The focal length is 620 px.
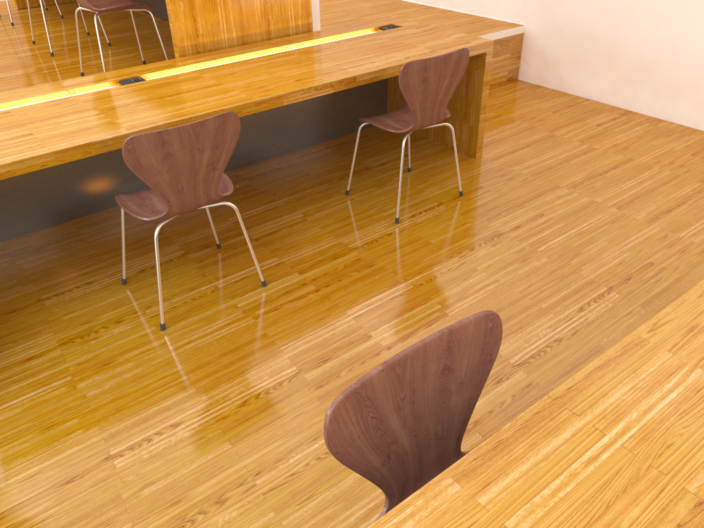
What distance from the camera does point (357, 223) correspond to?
2.74 meters

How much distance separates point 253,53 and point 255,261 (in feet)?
3.84

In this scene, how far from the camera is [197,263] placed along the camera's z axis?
2487 millimetres

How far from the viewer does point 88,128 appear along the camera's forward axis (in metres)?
2.10

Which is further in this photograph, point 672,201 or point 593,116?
point 593,116

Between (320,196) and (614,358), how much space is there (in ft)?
6.68

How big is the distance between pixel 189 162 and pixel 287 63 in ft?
3.28

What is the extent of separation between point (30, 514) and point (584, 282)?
194cm

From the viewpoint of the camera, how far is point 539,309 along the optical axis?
2.19 metres

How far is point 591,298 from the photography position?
2.24 meters

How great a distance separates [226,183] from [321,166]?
1.13 metres

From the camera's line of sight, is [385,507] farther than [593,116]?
No

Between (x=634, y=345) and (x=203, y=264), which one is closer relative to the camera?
(x=634, y=345)

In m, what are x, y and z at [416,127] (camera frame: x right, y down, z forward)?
(0.27, -0.58, 2.61)

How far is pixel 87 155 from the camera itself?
2003 mm

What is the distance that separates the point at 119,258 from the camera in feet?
8.29

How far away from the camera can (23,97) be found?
2387mm

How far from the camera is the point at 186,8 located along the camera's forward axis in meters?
2.78

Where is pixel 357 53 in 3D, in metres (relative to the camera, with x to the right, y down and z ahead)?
(0.03, -0.97, 2.83)

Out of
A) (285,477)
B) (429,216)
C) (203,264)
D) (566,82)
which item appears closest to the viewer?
(285,477)

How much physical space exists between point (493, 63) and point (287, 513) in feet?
11.6

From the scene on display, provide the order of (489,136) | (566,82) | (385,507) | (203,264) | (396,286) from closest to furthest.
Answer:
1. (385,507)
2. (396,286)
3. (203,264)
4. (489,136)
5. (566,82)

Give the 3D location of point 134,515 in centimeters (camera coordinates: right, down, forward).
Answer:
(-54, 62, 153)
